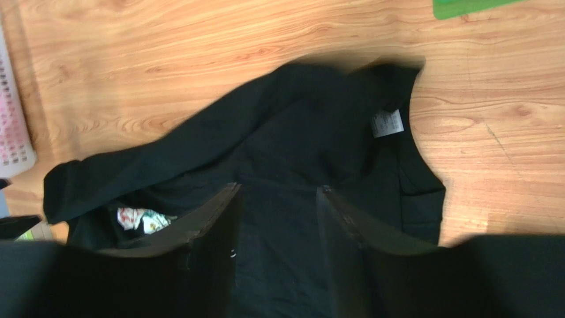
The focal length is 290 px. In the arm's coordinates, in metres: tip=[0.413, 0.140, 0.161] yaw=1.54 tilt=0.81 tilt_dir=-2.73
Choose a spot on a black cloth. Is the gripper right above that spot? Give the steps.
Black cloth: at (285, 132)
Going straight down, the gripper lands at: (336, 154)
Offset right in the picture ≈ -0.049 m
Offset up in the picture ≈ 0.020 m
Picture right, in the arm's axes = (cos(yaw), sin(yaw)) = (cos(1.54), sin(1.54)) = (0.031, 1.000)
Picture up, in the arm's axes = (-sin(yaw), cos(yaw)) = (-1.000, 0.031)
Move = offset right × picture right + offset up × picture up = -0.049 × (0.031, 1.000) + 0.020 × (-1.000, 0.031) = (-0.022, -0.048) m
New position = tip + move = (0.413, 0.140) + (-0.022, -0.048) = (0.391, 0.092) m
Length of the move = √((-0.022)² + (-0.048)²) = 0.053 m
Lined up (within 0.02 m)? 0.053 ≥ 0.02, so no
